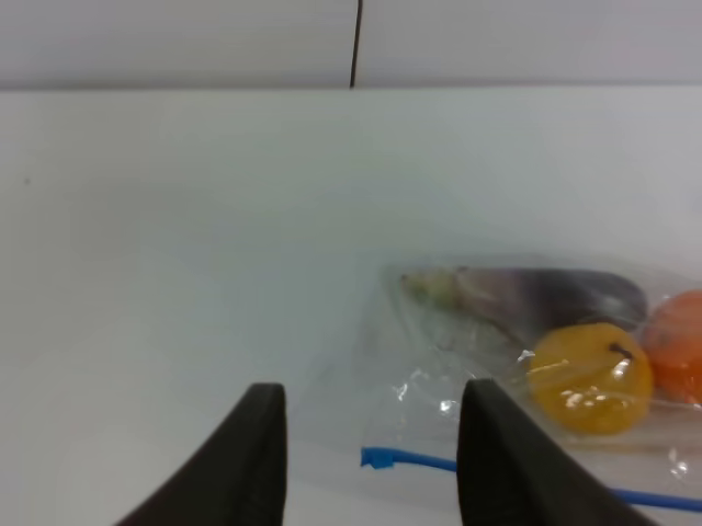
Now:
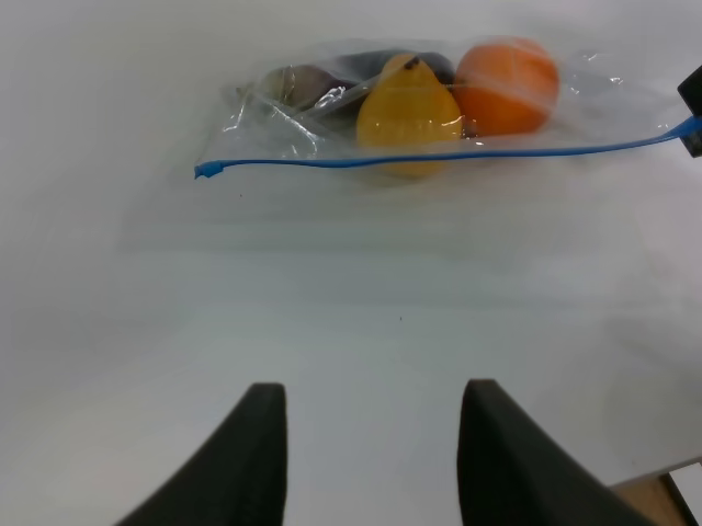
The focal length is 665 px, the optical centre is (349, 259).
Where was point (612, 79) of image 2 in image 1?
out of view
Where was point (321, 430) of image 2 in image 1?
out of view
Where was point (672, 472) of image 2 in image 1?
out of view
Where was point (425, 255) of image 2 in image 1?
out of view
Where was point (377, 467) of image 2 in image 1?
out of view
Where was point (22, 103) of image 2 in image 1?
[186, 291]
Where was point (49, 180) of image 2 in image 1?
[209, 413]
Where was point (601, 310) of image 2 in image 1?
out of view
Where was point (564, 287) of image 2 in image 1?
out of view
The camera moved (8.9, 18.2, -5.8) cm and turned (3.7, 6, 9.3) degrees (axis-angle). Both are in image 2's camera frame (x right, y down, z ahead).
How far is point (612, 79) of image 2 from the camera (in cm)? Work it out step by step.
In image 1: out of view, so can't triangulate
Estimated depth ≈ 54.3 cm
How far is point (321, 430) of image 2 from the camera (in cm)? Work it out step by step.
In image 1: out of view, so can't triangulate
Estimated depth ≈ 33.3 cm
